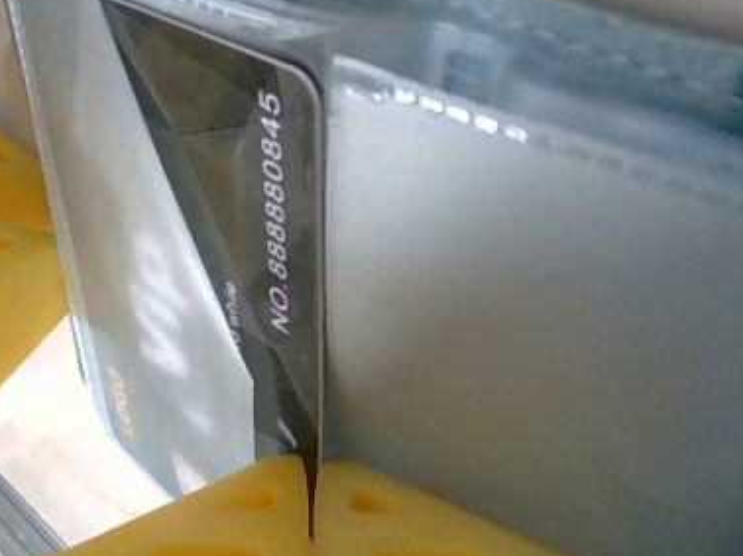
To line up with the card holder @ x=629, y=252, the gripper must shift right.
The depth of the card holder @ x=629, y=252 is 57 mm.
